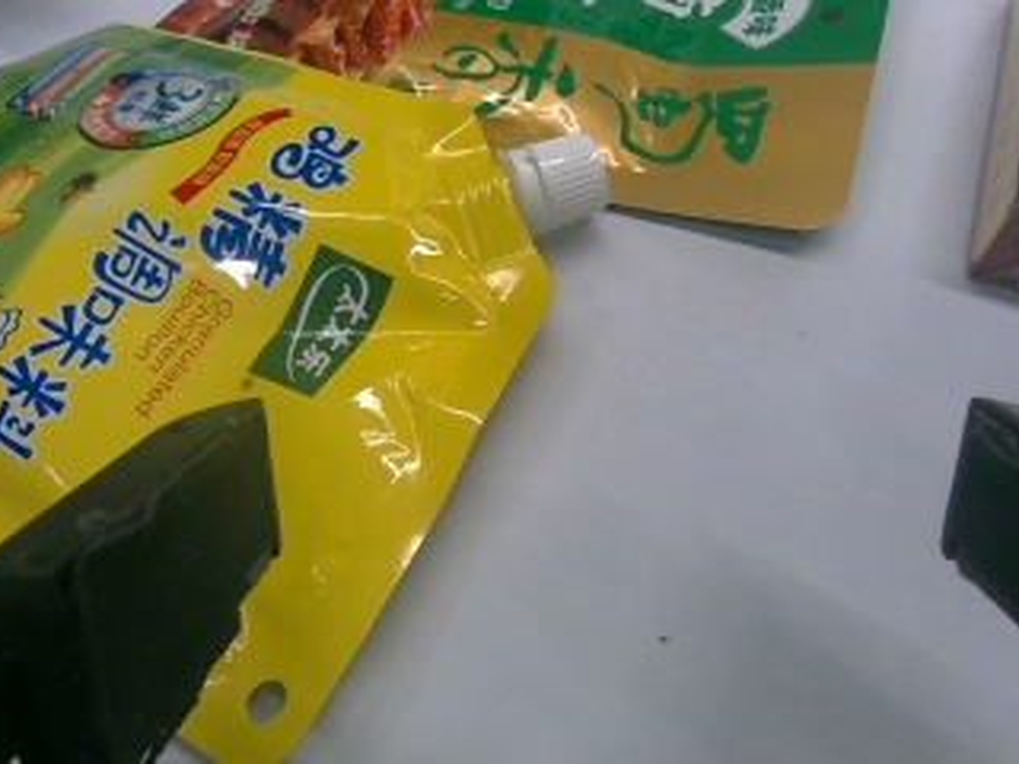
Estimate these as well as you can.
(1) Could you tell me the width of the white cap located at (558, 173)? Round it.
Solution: About 2 cm
